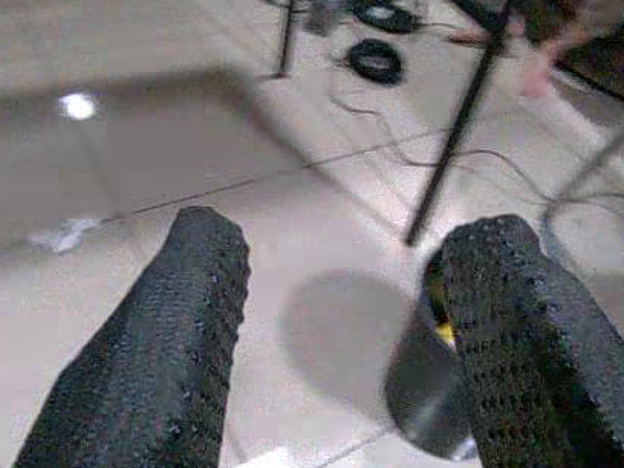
how far away is pixel column 364, row 233 from the camera in this shot
Options: 1.212 m | 0.729 m | 0.438 m
1.212 m
What is the depth value of pixel column 136, row 429?
Options: 0.118 m | 0.060 m | 0.030 m | 0.015 m
0.060 m
I'm checking: pixel column 233, row 328 further than 0.04 m from the camera?
Options: No | Yes
Yes
pixel column 237, row 240 or pixel column 302, row 156 nearer to camera
Options: pixel column 237, row 240 | pixel column 302, row 156
pixel column 237, row 240
What's the z-distance of pixel column 234, row 289 from the camera?
Options: 0.131 m | 0.047 m | 0.093 m | 0.066 m
0.093 m
Along the viewing direction, how far away is pixel column 234, row 286?
Options: 0.201 m | 0.064 m | 0.137 m | 0.093 m
0.093 m
